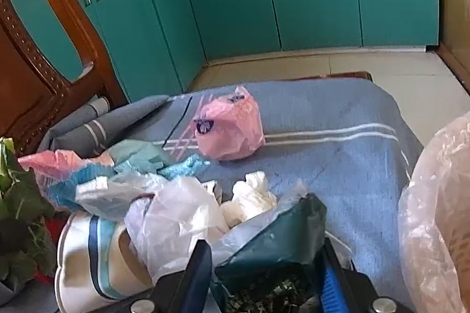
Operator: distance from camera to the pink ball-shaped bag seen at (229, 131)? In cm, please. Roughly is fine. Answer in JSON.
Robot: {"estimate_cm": 28}
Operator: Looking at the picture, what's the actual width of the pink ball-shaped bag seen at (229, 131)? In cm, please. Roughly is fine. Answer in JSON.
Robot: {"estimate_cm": 7}
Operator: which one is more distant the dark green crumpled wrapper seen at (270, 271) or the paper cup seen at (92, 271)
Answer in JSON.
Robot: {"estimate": "paper cup"}
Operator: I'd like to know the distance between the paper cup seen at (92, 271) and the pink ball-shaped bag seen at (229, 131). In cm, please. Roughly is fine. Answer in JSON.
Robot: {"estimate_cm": 17}
